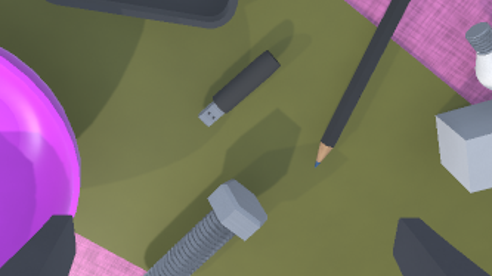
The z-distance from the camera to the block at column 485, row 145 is 0.24 m.
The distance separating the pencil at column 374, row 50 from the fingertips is 0.14 m.
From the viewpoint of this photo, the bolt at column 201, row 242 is 0.27 m away.
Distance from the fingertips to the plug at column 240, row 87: 0.11 m.
